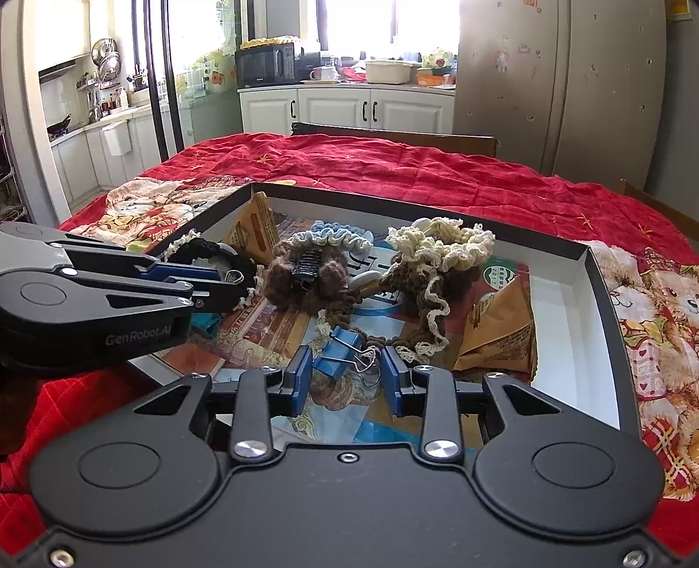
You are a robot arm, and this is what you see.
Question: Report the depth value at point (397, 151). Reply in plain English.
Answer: 47.8 cm from the camera.

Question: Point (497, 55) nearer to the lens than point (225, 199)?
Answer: Nope

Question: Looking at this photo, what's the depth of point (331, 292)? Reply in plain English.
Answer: 19.3 cm or so.

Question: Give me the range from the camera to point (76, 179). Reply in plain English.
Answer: Depth: 244.9 cm.

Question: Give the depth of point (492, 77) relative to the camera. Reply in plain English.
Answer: The camera is 99.0 cm from point (492, 77).

